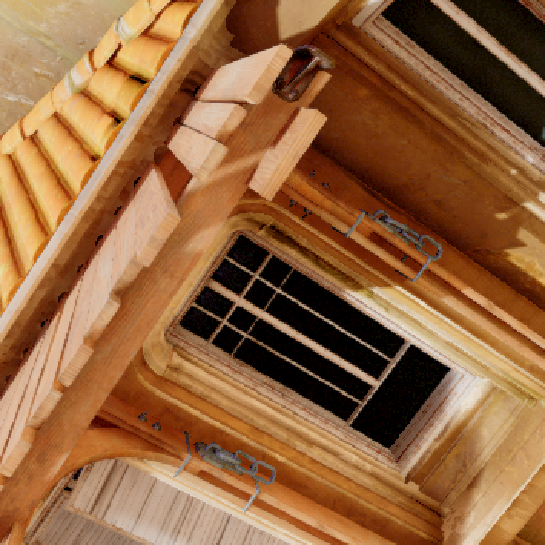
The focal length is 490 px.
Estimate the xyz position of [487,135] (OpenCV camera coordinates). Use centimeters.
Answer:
(147, -100, 367)

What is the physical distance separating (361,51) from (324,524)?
3645mm

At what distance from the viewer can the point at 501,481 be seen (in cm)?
508

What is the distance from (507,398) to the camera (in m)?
5.20

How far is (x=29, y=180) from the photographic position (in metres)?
3.24

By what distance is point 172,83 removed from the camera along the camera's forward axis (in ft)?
9.32

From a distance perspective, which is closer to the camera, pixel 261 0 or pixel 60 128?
pixel 261 0

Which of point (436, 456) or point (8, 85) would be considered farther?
point (436, 456)

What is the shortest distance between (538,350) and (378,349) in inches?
50.2

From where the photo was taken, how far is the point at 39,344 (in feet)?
9.70

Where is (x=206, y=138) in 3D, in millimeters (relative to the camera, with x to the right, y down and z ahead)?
(-273, -549, 1928)

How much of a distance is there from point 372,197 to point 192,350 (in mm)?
1915

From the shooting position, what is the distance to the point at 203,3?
2.49 metres

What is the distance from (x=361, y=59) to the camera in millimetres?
3185

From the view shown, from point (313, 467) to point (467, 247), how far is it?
223 cm

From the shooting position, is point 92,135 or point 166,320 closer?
point 92,135

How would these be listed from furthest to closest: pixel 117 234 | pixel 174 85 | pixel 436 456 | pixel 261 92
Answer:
pixel 436 456
pixel 174 85
pixel 117 234
pixel 261 92

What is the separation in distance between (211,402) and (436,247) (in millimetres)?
2195

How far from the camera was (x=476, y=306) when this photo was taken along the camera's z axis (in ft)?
14.7

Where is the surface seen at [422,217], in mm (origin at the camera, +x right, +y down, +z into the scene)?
(1115, -463, 4022)

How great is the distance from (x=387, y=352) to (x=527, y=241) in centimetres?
156

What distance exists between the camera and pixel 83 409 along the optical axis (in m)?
2.14

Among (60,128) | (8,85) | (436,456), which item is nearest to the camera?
(60,128)
